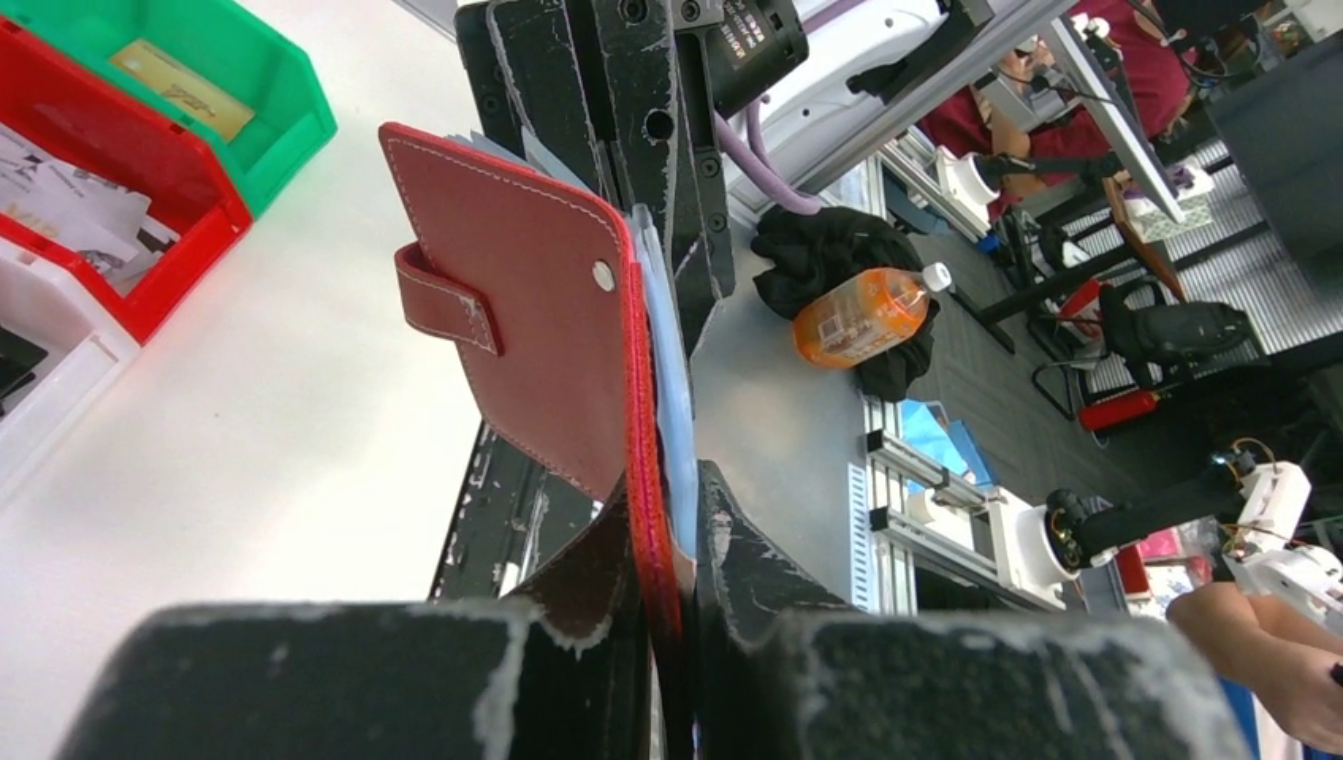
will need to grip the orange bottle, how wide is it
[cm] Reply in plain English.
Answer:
I'd estimate 9.6 centimetres.
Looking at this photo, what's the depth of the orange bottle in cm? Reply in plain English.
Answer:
Looks like 82.5 centimetres.
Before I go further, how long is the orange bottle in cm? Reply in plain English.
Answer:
I'd say 20.4 centimetres.
